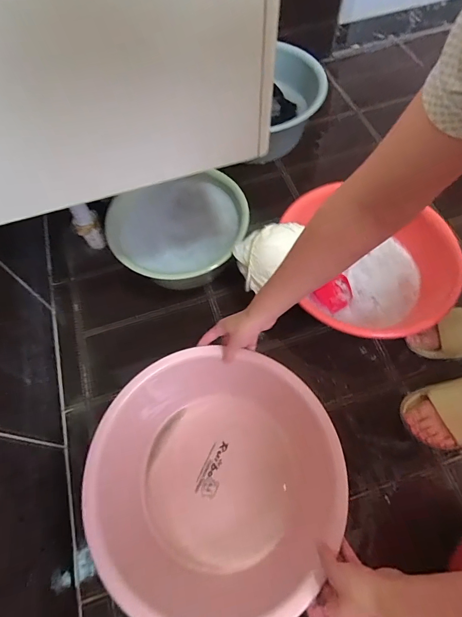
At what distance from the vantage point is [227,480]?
630 millimetres

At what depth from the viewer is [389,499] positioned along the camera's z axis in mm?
672

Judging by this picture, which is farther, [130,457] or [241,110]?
[130,457]

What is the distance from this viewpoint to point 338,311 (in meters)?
0.777

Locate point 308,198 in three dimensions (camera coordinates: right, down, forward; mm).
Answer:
(170, -242, 777)

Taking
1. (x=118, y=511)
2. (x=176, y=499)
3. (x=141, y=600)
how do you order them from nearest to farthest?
(x=141, y=600) < (x=118, y=511) < (x=176, y=499)

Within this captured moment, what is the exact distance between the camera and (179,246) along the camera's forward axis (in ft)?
2.569

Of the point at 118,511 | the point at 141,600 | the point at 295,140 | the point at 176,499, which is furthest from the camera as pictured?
the point at 295,140

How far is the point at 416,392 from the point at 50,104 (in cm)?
75.7

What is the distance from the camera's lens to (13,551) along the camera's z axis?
52.8 cm

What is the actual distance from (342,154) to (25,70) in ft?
2.825

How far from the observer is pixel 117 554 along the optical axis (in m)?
0.481

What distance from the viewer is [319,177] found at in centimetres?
102.8

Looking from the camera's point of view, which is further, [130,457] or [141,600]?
[130,457]

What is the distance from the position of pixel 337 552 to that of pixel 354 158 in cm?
92.2

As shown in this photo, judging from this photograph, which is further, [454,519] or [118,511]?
[454,519]

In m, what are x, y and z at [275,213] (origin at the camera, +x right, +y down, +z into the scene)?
(0.135, -0.289, 1.073)

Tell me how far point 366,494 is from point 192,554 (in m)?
0.320

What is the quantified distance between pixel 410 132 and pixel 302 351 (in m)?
0.551

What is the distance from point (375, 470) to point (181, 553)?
369mm

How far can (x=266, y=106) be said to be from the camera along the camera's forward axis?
0.469m

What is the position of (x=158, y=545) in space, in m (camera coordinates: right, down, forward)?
(-0.110, 0.352, 0.571)

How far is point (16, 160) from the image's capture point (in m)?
0.418
